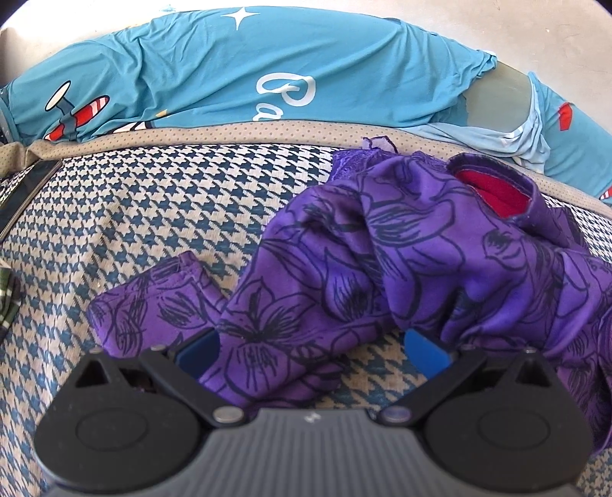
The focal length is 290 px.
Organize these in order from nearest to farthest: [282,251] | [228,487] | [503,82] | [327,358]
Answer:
1. [228,487]
2. [327,358]
3. [282,251]
4. [503,82]

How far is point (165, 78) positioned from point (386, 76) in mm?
299

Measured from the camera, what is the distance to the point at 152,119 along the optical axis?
0.316 metres

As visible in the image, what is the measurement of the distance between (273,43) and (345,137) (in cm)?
16.0

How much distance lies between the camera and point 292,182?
0.286m

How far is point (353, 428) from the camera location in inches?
2.16

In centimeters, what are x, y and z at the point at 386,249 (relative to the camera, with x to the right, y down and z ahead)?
(4.1, -0.8, 15.6)

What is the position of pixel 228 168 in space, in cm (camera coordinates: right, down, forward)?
(-9.3, -10.5, 29.3)

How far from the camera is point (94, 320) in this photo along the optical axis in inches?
6.59

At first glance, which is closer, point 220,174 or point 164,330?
point 164,330

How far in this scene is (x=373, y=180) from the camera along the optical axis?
0.187m

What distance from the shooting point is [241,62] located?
0.955 feet

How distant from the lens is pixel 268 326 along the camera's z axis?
184mm

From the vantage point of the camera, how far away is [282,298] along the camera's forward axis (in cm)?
19.7

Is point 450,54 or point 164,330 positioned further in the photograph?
point 450,54

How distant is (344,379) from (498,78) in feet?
1.487

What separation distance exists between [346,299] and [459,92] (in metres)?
0.322
